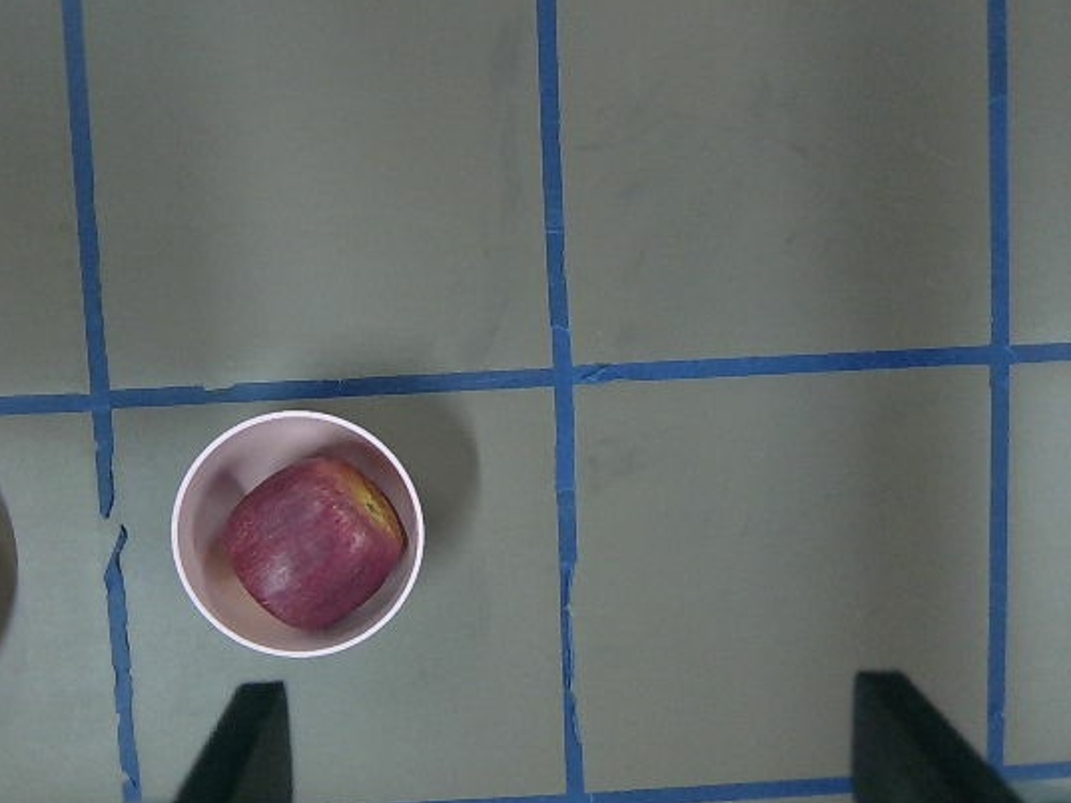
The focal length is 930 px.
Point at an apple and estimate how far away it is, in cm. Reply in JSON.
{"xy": [314, 540], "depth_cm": 45.3}
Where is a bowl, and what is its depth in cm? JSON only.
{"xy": [274, 441], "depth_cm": 48.7}
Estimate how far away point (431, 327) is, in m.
0.493
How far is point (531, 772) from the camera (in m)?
0.515
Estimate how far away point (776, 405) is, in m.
0.499
